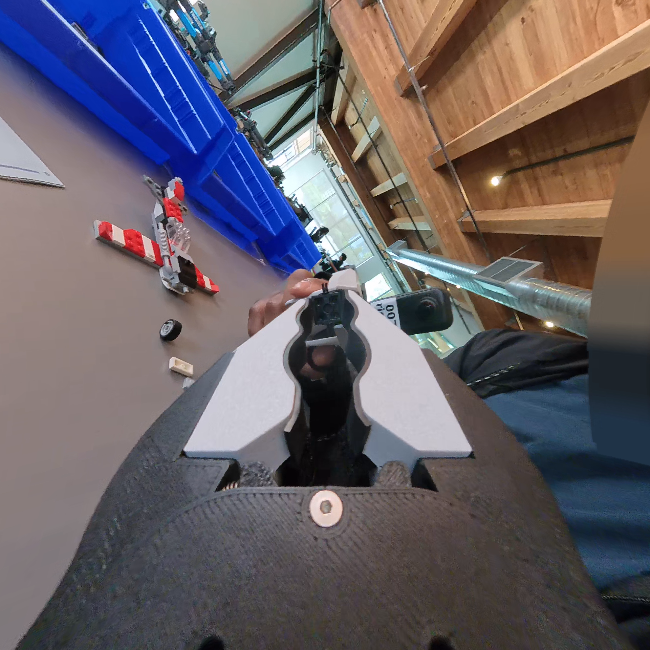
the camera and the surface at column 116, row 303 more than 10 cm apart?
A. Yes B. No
A. Yes
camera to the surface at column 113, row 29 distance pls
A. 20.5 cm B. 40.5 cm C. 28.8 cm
B. 40.5 cm
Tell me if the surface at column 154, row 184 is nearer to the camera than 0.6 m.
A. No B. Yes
B. Yes
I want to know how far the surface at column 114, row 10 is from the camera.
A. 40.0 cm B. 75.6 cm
A. 40.0 cm
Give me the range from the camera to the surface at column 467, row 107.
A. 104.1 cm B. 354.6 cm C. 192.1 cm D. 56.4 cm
B. 354.6 cm
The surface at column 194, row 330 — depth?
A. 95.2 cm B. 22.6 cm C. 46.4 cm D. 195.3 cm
B. 22.6 cm
